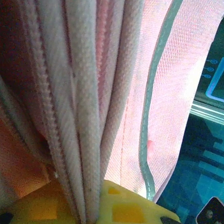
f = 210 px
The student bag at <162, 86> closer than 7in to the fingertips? yes
